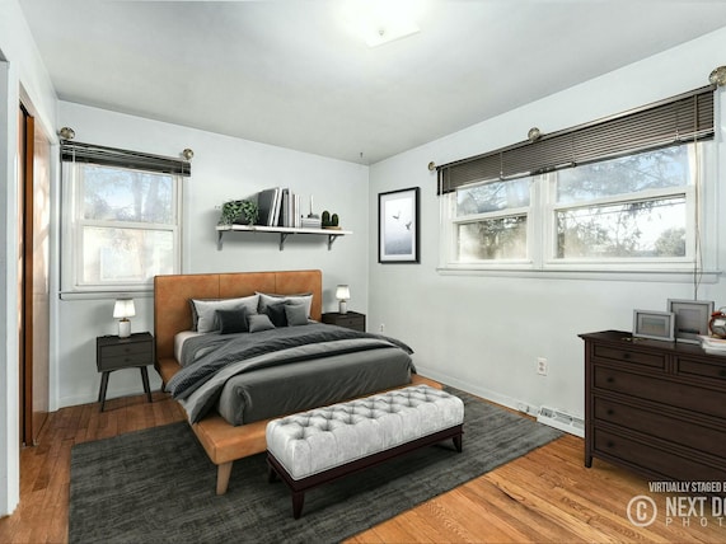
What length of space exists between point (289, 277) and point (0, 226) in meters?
2.77

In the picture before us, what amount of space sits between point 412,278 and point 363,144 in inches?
66.1

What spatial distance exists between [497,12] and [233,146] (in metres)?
3.05

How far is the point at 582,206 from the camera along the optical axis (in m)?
2.96

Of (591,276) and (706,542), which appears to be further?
(591,276)

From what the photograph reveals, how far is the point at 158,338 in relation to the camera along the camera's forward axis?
366 cm

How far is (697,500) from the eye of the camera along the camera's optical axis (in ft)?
6.56

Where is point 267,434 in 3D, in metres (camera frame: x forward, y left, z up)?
(2.08, 0.52, -0.88)

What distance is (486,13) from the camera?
6.81 ft

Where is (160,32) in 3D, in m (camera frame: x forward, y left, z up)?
(2.30, 1.22, 1.44)

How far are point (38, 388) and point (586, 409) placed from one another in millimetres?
3881

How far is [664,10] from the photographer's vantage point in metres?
2.06

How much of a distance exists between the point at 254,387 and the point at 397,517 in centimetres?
105

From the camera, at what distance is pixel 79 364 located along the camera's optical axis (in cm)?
345

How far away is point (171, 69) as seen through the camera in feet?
9.00

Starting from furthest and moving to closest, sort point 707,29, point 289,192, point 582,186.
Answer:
point 289,192 → point 582,186 → point 707,29

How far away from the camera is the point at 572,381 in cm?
296

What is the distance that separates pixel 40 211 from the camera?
2877mm

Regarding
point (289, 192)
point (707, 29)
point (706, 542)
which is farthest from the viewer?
point (289, 192)

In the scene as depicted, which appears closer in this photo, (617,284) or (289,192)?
(617,284)

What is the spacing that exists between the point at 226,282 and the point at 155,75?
6.55 feet

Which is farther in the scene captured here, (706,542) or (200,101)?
(200,101)

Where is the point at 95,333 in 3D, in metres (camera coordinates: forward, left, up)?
(3.51, 2.45, -0.56)
